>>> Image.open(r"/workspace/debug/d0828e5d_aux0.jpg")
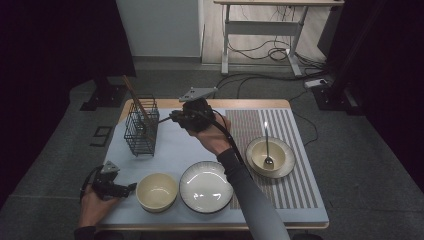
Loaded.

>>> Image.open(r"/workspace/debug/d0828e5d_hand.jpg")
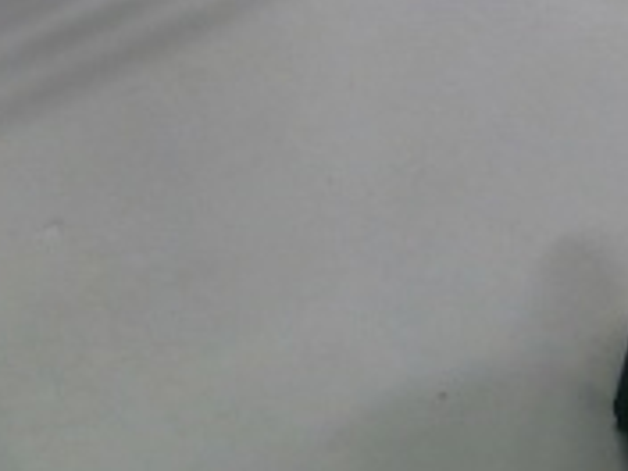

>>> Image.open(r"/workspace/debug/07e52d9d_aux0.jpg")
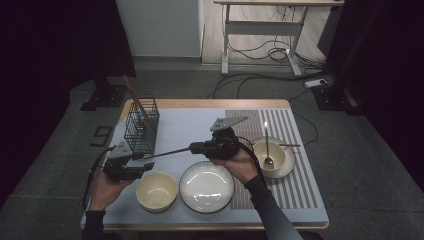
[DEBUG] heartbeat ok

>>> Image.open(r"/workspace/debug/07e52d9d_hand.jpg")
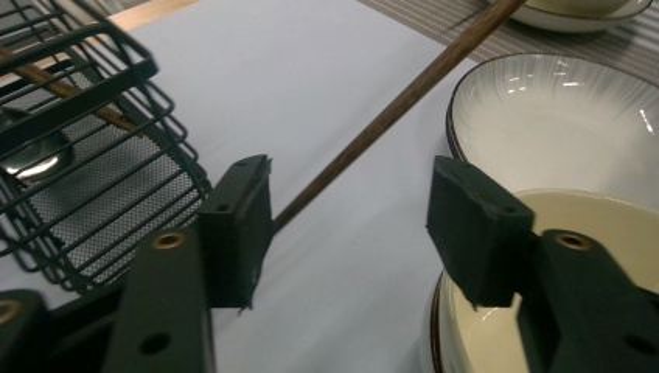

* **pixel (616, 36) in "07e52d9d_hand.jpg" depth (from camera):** 359 mm.
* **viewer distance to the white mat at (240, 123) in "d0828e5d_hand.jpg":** 115 mm.
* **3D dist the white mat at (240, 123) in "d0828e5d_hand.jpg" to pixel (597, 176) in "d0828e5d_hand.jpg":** 52 mm.
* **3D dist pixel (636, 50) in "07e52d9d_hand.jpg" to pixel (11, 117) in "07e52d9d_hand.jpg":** 532 mm.
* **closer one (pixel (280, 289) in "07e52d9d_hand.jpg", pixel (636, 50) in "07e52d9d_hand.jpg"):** Pixel (280, 289) in "07e52d9d_hand.jpg".
